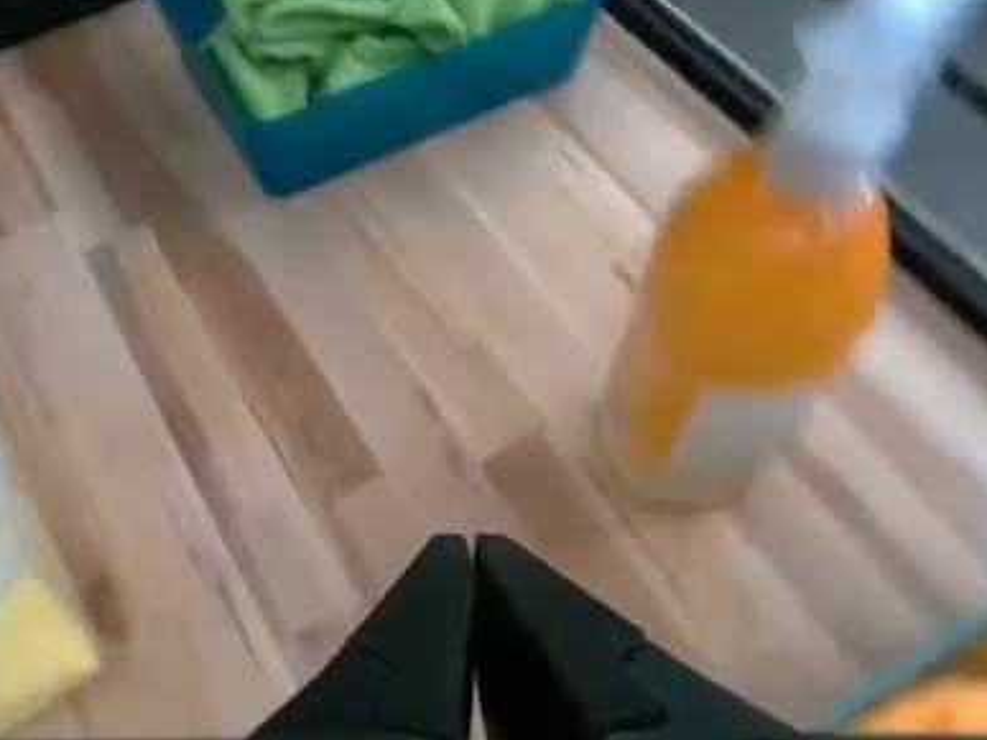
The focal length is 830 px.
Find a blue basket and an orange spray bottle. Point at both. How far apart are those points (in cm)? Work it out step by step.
Blue basket: pixel (302, 146), depth ~ 50.1 cm
Orange spray bottle: pixel (768, 271), depth ~ 27.4 cm
Offset in the image plane ~ 21.6 cm
Depth offset = 50.1 - 27.4 = 22.7 cm
Straight-line distance = sqrt(offset in the image plane**2 + depth offset**2) = sqrt(21.6**2 + 22.7**2) = 31.3 cm
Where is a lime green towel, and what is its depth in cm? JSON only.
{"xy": [325, 26], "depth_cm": 50.8}
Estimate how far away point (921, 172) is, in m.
1.678
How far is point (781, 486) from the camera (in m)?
0.422
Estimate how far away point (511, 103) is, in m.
0.565
